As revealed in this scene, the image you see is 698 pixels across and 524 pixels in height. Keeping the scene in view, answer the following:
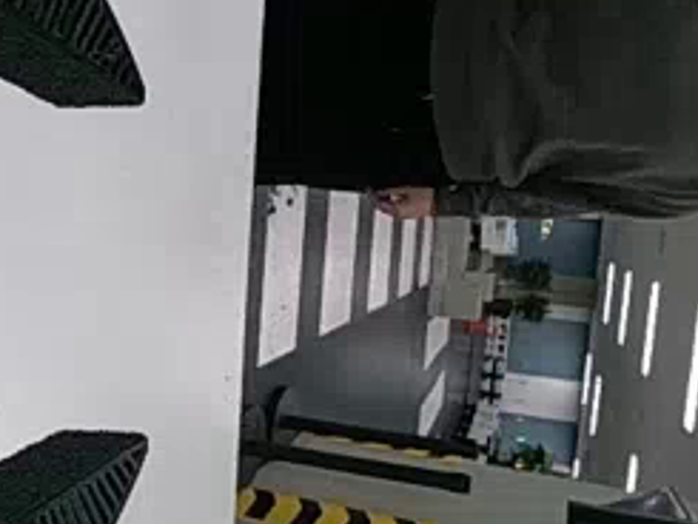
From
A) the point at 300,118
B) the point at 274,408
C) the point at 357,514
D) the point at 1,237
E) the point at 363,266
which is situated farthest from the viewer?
the point at 363,266

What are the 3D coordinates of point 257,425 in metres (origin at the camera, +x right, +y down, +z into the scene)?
(-0.361, 0.654, 2.472)

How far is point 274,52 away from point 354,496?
1921 mm

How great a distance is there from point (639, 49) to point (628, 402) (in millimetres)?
9130

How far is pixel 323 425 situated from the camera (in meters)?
2.71

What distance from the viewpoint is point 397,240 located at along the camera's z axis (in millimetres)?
4815

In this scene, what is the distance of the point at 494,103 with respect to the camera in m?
0.95

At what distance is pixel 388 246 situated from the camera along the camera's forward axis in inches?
178.82

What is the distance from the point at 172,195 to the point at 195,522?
298 mm

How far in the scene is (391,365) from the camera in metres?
5.08

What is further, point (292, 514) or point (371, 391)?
point (371, 391)

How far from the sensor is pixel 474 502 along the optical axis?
97.96 inches

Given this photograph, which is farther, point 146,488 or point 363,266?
point 363,266

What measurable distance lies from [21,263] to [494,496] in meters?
2.55

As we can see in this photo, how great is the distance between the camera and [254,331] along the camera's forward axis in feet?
8.06

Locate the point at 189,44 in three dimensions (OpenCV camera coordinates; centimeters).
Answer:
(-12.3, -16.8, 48.2)

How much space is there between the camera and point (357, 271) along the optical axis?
3769 millimetres

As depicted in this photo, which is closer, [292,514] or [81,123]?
[81,123]

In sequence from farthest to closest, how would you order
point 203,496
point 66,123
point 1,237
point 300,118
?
point 300,118 > point 203,496 > point 66,123 > point 1,237

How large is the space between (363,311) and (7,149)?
370.6 cm

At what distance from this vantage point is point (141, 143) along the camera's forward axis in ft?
1.44

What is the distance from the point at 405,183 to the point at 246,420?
156.5 centimetres

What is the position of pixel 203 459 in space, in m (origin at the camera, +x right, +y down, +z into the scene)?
(-0.132, 0.180, 0.565)
